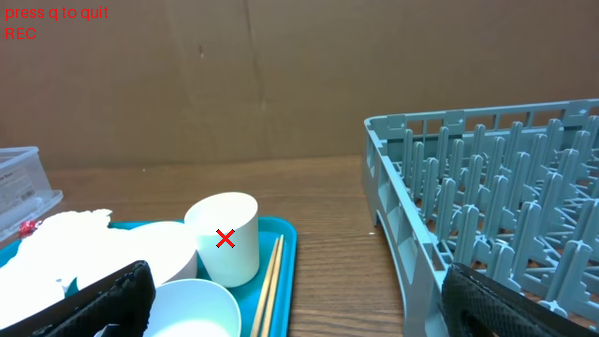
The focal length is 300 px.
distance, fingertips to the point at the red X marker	20.4 centimetres
